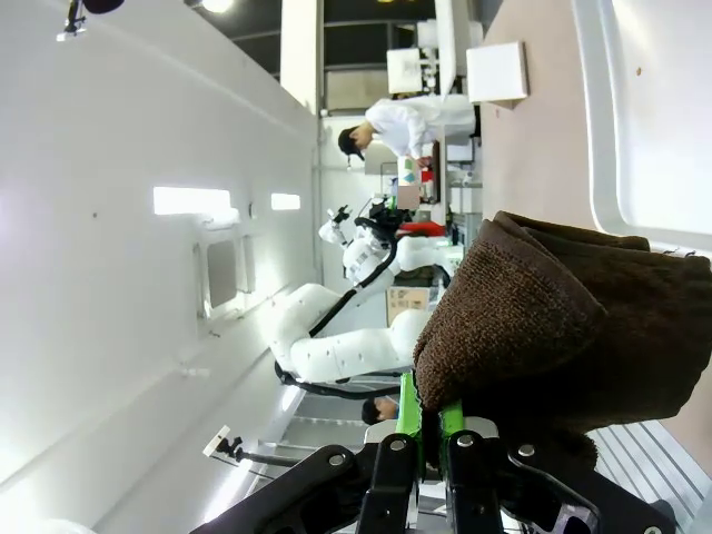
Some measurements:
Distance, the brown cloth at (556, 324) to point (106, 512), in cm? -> Approximately 240.5 cm.
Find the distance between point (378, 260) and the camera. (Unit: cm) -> Approximately 123.8 cm.
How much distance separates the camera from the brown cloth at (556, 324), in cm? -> Approximately 10.4 cm.
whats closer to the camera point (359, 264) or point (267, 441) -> Point (359, 264).
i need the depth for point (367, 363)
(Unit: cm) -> Approximately 89.4 cm.
